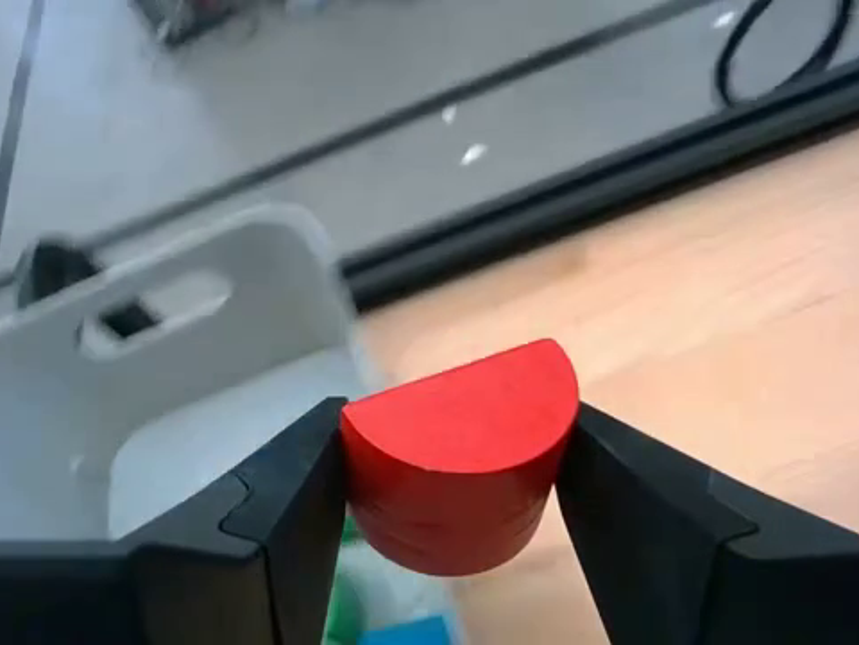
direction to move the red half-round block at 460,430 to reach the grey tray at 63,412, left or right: left
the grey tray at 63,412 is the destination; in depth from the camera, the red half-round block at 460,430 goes farther
